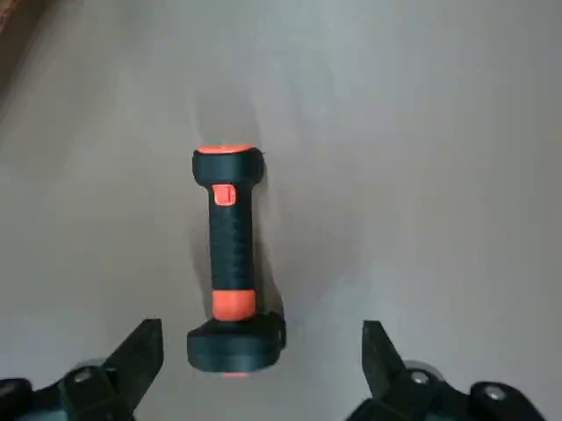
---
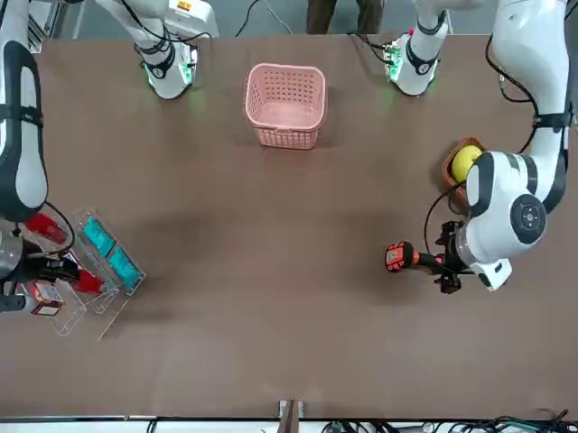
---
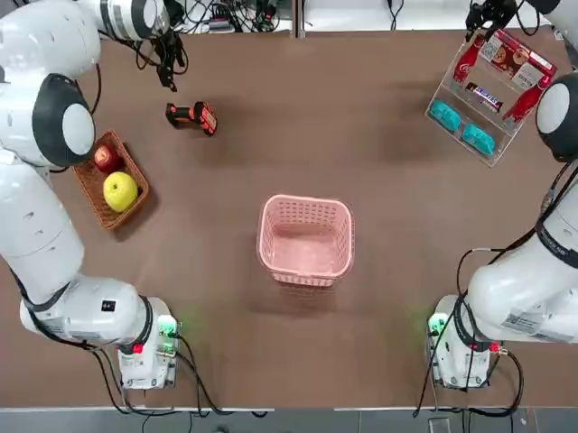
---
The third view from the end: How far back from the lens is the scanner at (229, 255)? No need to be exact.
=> 24 cm
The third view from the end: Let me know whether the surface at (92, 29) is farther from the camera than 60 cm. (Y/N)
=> N
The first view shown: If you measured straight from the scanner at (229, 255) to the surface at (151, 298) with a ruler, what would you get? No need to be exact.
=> 13 cm
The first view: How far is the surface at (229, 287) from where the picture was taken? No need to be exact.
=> 24 cm
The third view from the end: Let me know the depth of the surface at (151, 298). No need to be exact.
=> 32 cm
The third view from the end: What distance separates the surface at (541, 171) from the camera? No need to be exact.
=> 28 cm
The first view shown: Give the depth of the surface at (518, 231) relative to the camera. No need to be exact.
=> 29 cm
